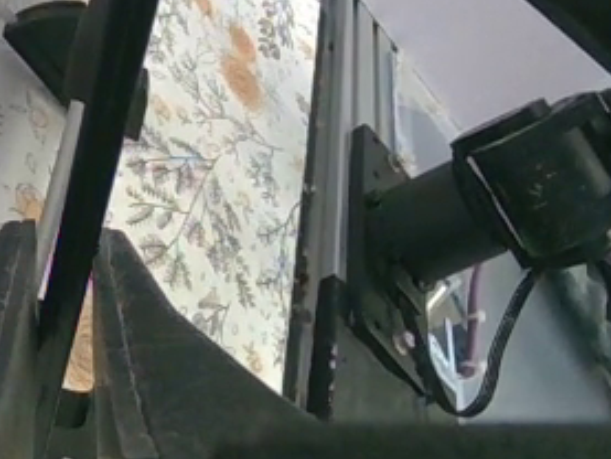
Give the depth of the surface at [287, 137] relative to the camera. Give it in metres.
I'd estimate 0.586 m.
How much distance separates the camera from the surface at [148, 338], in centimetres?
That's 9.7 cm.
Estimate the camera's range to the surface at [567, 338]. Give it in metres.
0.907 m or so.
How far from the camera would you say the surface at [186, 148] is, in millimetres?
I'd estimate 468 mm.
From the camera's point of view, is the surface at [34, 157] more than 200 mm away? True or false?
true
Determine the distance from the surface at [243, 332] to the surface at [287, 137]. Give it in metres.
Roughly 0.179 m in a straight line.
